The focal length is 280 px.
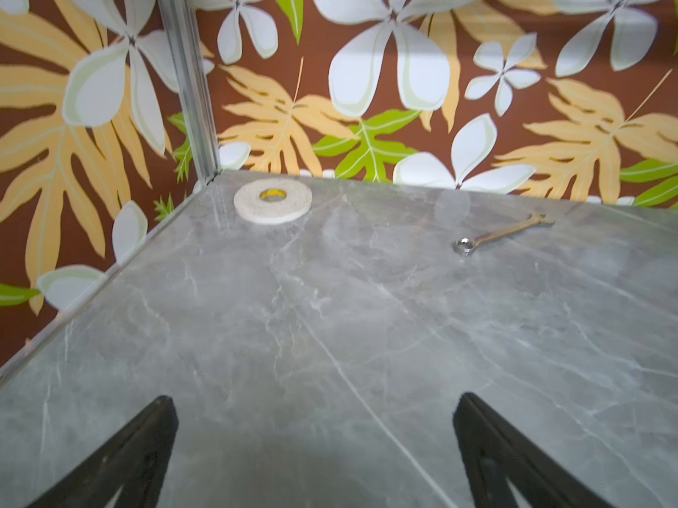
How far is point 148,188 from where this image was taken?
410 millimetres

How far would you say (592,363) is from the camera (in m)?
0.261

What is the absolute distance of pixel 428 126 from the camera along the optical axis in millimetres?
490

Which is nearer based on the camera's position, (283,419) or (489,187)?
(283,419)

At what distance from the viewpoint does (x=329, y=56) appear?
0.443 meters

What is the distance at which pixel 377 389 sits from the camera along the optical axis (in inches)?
8.84

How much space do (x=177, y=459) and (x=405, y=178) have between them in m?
0.499

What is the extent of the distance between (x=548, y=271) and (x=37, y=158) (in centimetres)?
55.4

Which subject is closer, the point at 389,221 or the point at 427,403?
the point at 427,403

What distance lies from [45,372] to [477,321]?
0.372m

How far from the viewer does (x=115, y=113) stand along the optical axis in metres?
0.335

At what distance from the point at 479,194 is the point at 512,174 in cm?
7.8

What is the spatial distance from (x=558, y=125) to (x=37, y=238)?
0.697 m

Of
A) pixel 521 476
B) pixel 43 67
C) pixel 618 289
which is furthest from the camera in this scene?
pixel 618 289

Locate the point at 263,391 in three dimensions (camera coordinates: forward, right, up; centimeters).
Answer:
(21.4, -5.8, -9.8)

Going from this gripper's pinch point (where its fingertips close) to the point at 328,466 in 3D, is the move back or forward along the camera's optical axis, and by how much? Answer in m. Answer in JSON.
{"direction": "forward", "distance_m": 0.088}

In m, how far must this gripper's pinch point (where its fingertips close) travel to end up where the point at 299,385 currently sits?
0.136

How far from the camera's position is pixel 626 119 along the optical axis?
0.460m

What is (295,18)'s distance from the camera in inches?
16.46

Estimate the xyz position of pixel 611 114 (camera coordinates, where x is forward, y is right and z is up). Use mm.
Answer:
(459, 398, 193)

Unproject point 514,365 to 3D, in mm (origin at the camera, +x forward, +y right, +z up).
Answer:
(252, 143, -87)

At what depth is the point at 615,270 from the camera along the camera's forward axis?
362 millimetres

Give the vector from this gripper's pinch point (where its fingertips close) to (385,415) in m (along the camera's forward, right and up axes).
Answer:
(0.115, 0.041, -0.059)

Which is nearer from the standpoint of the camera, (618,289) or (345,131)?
(618,289)

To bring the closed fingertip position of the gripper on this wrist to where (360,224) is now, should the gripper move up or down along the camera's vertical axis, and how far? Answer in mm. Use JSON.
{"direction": "up", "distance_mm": 88}

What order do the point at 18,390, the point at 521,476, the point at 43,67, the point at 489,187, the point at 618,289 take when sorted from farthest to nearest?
the point at 489,187, the point at 618,289, the point at 43,67, the point at 18,390, the point at 521,476

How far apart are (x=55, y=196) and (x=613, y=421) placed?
52.6 cm
